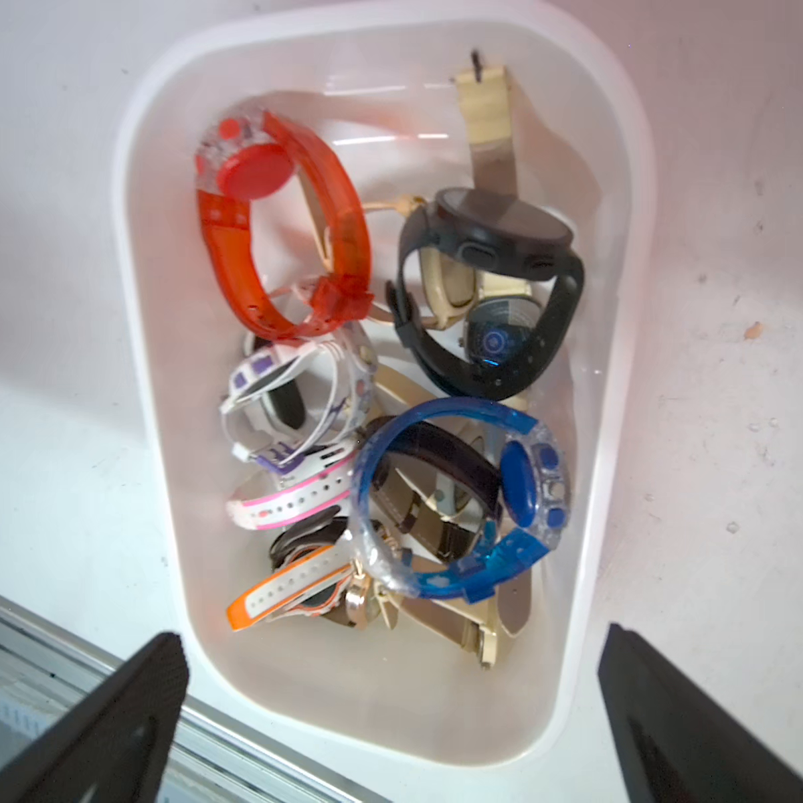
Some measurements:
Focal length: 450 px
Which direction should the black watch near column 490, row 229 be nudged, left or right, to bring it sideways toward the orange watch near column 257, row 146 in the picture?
Left
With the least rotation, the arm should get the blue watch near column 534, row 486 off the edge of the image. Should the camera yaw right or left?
Left
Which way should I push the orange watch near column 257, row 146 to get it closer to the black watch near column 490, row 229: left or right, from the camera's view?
Right
